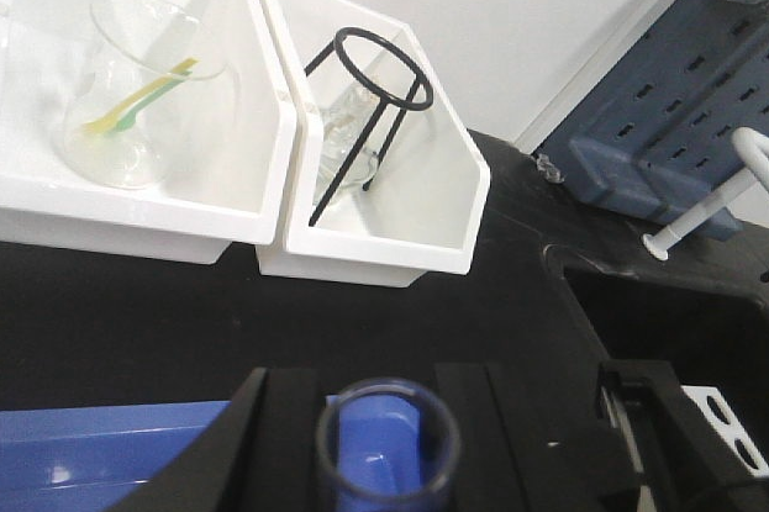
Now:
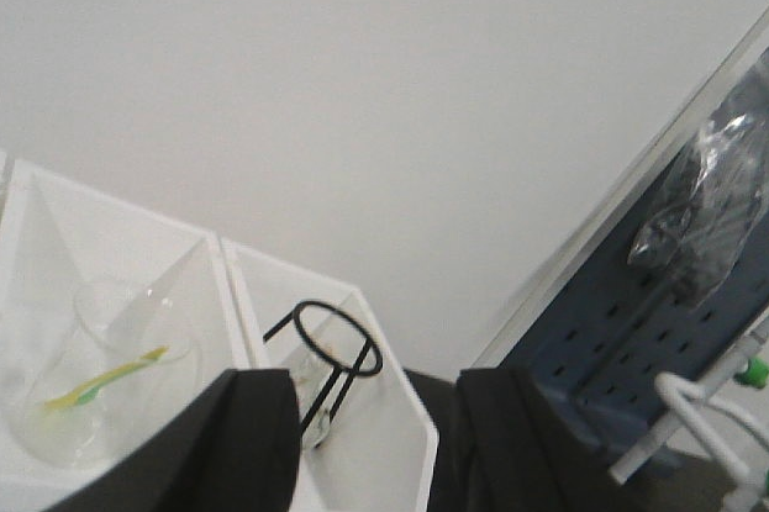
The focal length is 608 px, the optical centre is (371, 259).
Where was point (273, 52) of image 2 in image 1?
out of view
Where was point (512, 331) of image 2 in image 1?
[579, 85]
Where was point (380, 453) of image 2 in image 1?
[429, 193]
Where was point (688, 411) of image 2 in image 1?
[766, 166]
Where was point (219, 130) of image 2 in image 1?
out of view
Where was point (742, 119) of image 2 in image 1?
out of view
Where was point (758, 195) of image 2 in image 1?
out of view
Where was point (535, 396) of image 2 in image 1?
on the gripper
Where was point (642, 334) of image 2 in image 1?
[725, 91]
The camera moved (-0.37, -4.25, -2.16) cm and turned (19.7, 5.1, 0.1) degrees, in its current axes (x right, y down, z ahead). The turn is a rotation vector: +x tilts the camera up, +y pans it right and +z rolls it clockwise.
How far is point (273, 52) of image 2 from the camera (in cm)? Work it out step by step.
In image 1: out of view, so can't triangulate
Depth by eye ≈ 50.6 cm
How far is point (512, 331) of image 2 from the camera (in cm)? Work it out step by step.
In image 1: (579, 85)
Lens distortion: small
With the camera's turn undone = (579, 85) rotated by (-19.7, -5.1, -0.1) degrees = (513, 300)
Parallax in y = 300 - 331 = -31 px
Pixels from centre = 300 - 259 = 41 px
Depth = (focal length × move down - pixels from centre × move ahead) / parallax = (608 × (-4.25) - 41 × (-2.16)) / (-31) = (-2584 - (-88.56)) / (-31) = -2495.44 / (-31) = 80.5 cm
